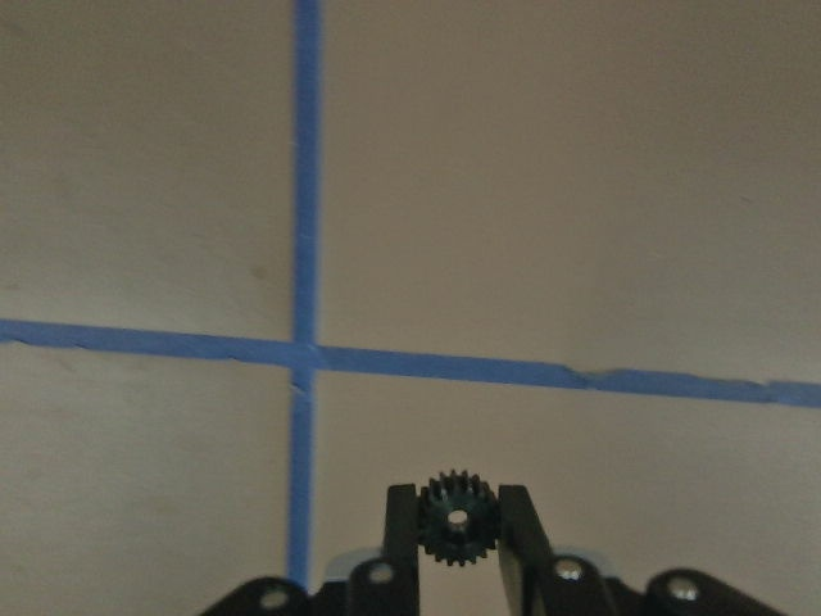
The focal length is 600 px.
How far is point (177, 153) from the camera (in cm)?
22.7
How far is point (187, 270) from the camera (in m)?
0.235
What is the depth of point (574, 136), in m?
0.226
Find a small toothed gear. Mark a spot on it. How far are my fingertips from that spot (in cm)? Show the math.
Where the fingertips would meet: pixel (456, 522), depth: about 16.0 cm
Small toothed gear: pixel (457, 503), depth: about 14.9 cm
Forward = object depth - fingertip depth = 14.9 - 16.0 = -1.1 cm
Right of the fingertips: about -0.1 cm
Down from the fingertips: about -0.9 cm
Straight-line distance = sqrt(forward^2 + right^2 + down^2) = sqrt((-1.1)^2 + (-0.1)^2 + (-0.9)^2) = 1.4 cm
